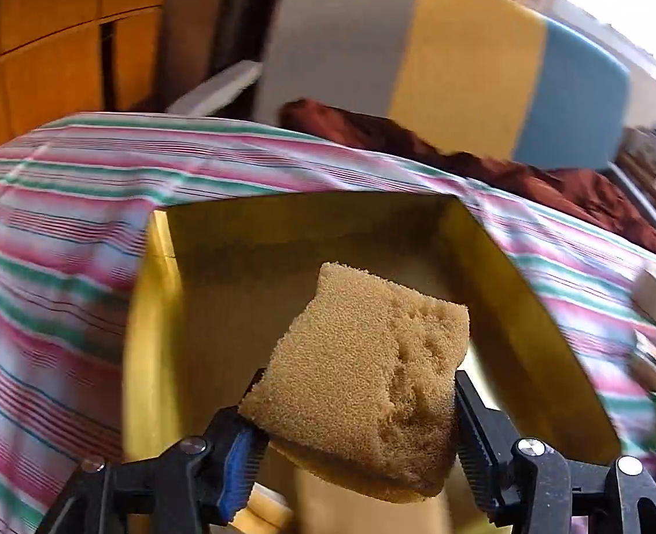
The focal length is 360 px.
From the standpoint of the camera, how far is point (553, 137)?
85.1cm

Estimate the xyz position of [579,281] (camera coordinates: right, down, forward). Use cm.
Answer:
(30.4, 1.4, 35.3)

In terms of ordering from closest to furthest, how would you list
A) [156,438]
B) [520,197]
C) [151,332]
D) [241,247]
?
1. [156,438]
2. [151,332]
3. [241,247]
4. [520,197]

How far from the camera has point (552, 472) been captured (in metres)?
0.056

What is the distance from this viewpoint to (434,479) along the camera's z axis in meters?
0.079

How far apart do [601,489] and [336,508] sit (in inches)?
4.64

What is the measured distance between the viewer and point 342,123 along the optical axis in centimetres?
55.5

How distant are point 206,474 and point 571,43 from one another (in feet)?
3.965

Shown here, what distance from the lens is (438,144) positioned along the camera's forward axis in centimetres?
92.6

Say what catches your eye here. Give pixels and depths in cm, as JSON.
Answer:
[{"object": "tan sponge", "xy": [368, 381], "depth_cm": 9.4}, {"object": "open gold box", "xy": [529, 334], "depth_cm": 24.5}]

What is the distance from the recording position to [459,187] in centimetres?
44.3

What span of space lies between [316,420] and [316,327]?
0.029 meters

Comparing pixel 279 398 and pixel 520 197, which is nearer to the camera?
pixel 279 398

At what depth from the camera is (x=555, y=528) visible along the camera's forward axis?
0.135 feet

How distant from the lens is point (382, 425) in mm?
86

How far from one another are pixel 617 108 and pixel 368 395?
1248 mm

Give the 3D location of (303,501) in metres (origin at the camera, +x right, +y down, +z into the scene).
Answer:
(-0.014, 0.106, 0.137)

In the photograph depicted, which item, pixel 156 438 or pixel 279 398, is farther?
pixel 156 438
